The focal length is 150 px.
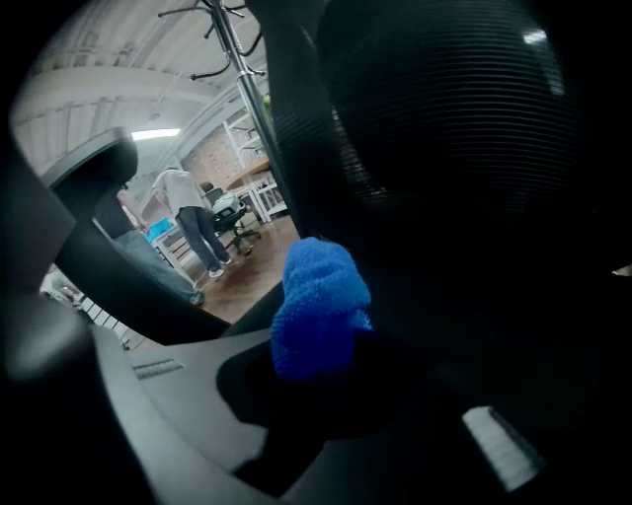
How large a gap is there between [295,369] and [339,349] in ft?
0.075

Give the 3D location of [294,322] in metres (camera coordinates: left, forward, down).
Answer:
(0.010, 0.061, 0.031)

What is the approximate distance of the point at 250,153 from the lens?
223.5cm

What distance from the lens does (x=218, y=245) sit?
1514 millimetres

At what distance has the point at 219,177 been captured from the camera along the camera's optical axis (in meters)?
2.897

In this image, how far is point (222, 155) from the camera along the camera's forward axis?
262.9 cm

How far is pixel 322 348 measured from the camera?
6.3 cm

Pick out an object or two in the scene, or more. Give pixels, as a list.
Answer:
- dark backrest (445, 148)
- cloth (317, 306)

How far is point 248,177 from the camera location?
65.0cm

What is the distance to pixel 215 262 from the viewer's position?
59.37 inches

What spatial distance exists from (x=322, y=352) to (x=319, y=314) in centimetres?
2.0

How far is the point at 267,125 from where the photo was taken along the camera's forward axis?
310 mm

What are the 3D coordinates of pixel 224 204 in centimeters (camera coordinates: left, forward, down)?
(117.6, 166.2, -59.0)

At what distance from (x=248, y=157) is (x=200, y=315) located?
2954 mm

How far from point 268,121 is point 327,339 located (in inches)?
18.42
